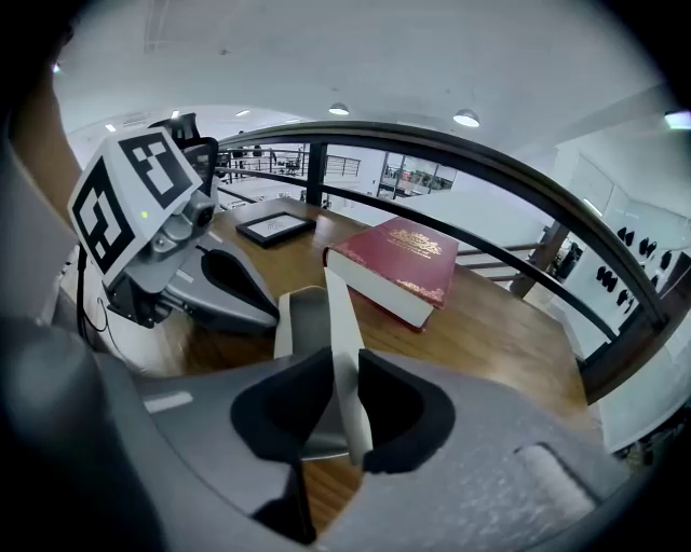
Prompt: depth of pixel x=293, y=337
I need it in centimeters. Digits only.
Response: 15

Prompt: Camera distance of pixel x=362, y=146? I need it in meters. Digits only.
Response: 0.42

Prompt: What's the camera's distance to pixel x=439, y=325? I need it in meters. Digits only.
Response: 0.20

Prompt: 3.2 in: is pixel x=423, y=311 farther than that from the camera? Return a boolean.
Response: True

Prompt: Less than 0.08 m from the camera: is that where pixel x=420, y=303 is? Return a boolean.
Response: False

